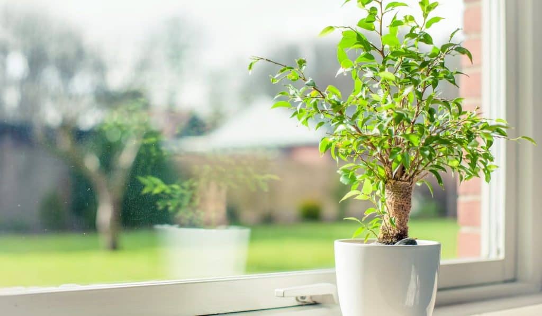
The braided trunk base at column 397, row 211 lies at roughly 1.20 metres from the camera.
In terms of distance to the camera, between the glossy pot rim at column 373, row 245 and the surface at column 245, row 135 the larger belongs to the surface at column 245, row 135.
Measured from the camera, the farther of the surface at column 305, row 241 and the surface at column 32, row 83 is the surface at column 305, row 241.
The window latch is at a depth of 1.32 metres.
